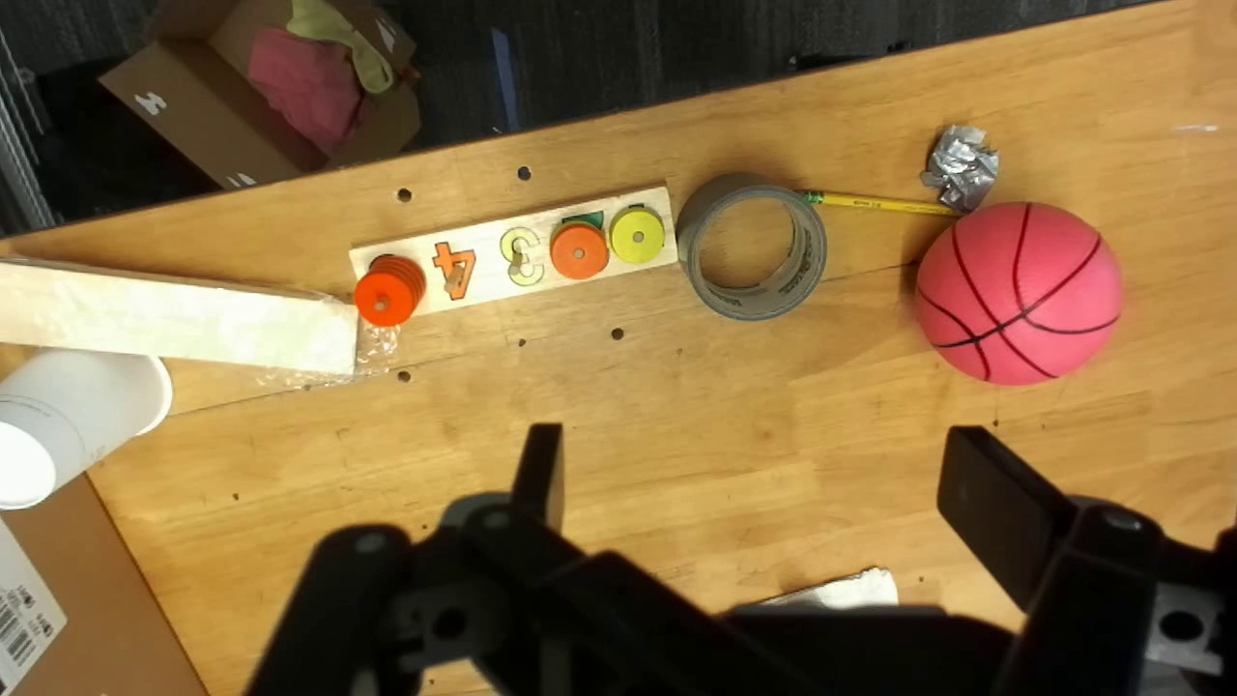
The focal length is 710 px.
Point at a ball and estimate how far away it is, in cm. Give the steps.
Position in the image: (1020, 274)
Edge pixels: (1018, 203), (1018, 384)
Size in pixels = 384 − 203 = 181 px
True size ≈ 11.5 cm
Depth = focal length × true size ÷ size in pixels = 710 × 11.5 ÷ 181 = 45.1 cm
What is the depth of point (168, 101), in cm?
98.4
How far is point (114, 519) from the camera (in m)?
0.54
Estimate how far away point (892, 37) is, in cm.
130.2
